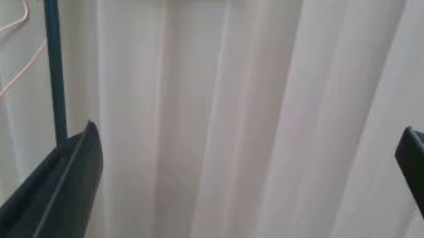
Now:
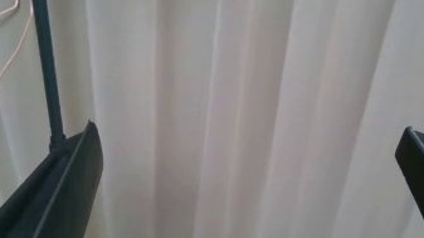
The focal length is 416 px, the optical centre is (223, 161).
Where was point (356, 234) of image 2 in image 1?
out of view
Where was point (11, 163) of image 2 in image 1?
[16, 167]
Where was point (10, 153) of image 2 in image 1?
[15, 157]
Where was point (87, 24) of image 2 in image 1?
[96, 38]
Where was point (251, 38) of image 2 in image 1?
[255, 60]
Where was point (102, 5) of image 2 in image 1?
[112, 21]
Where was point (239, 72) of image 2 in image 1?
[242, 91]
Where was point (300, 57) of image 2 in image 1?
[302, 80]
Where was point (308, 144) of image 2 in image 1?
[306, 163]
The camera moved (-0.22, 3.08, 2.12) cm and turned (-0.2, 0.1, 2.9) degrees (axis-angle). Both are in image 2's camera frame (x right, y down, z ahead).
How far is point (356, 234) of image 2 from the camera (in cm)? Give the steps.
Match in image 1: out of view, so can't triangulate
Depth ≈ 109.4 cm
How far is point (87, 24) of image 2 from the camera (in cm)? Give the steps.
Match in image 1: (96, 38)
Lens distortion: small
Corrected for the turn = (96, 38) rotated by (0.2, -0.1, -2.9) degrees = (89, 43)
Parallax in y = 43 - 24 = 19 px
Pixels from centre = 43 - 161 = -118 px
Depth = (focal length · move down - pixels from centre · move ahead) / parallax = (416 · 3.08 - (-118) · 2.12) / 19 = (1281.28 - (-250.16)) / 19 = 1531.44 / 19 = 80.6 cm
